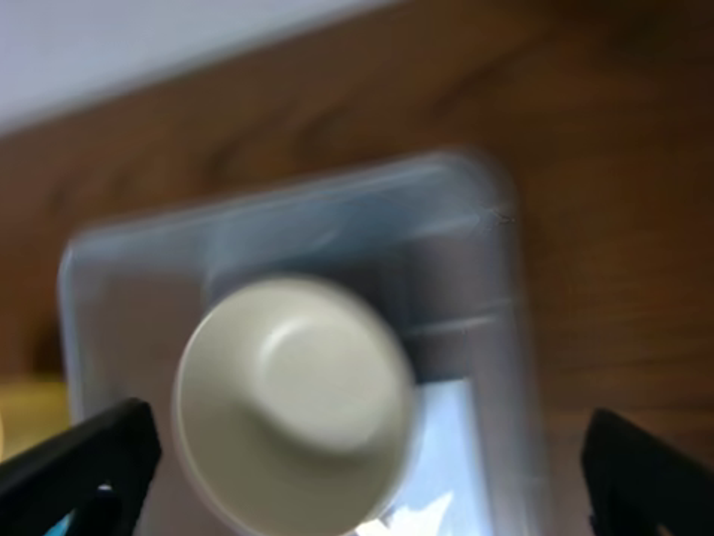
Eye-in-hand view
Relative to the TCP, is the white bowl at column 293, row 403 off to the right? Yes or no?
No
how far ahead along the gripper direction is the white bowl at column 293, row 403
Approximately 23.2 cm
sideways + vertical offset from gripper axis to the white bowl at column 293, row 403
5.7 cm left; 18.7 cm down
